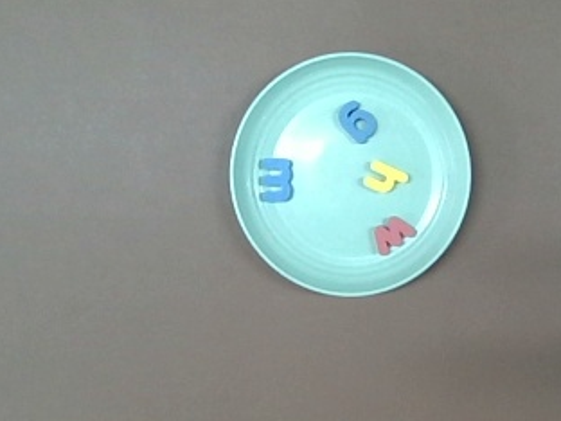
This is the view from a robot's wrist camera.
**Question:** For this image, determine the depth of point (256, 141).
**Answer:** Approximately 59.8 cm.

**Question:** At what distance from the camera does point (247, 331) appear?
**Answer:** Approximately 62.3 cm.

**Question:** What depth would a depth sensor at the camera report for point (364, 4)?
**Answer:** Approximately 59.6 cm.

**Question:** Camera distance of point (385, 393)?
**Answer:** Approximately 60.8 cm.

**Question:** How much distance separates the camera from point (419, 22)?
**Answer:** Approximately 59.0 cm.

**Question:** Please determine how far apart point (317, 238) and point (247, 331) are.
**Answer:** Approximately 10.6 cm.

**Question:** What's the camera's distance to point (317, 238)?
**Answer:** Approximately 60.3 cm.

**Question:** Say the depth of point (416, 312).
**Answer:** Approximately 60.1 cm.

